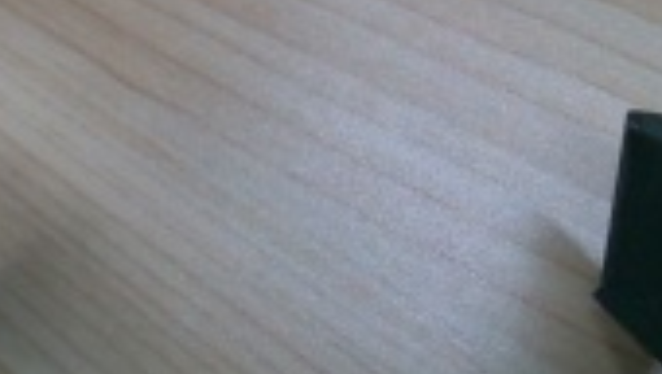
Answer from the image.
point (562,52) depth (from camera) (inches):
5.0
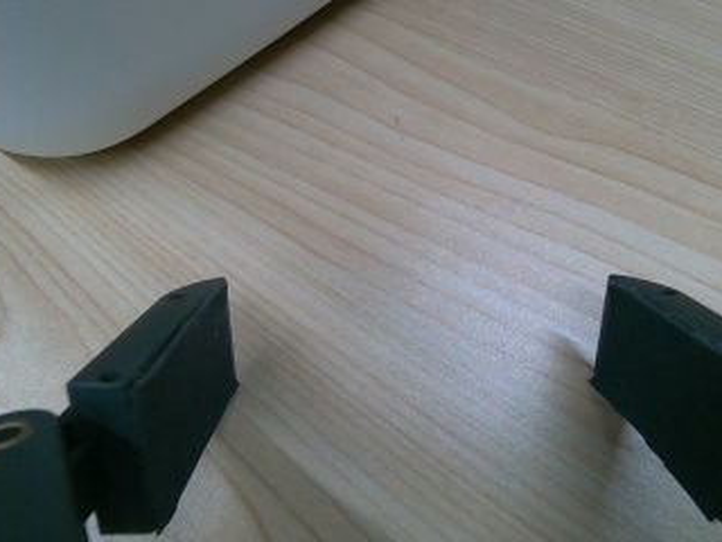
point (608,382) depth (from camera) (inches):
3.8
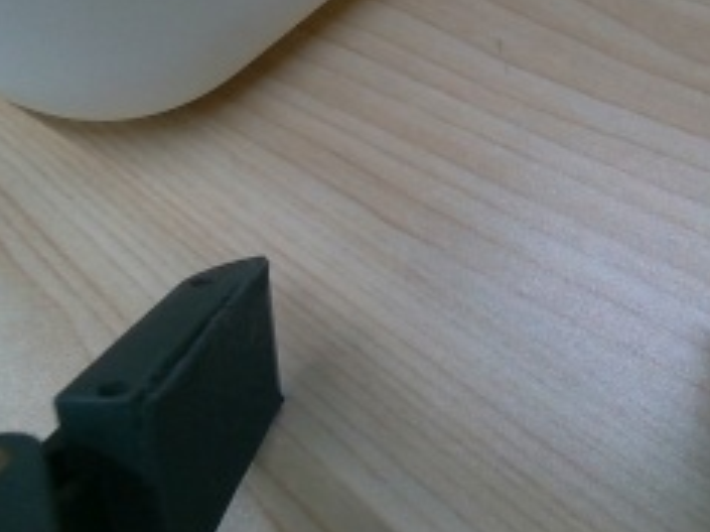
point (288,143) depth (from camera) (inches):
5.3
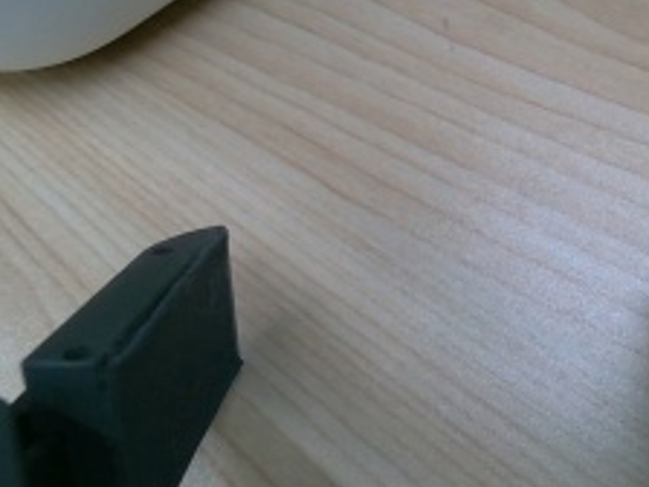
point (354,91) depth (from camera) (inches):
5.2
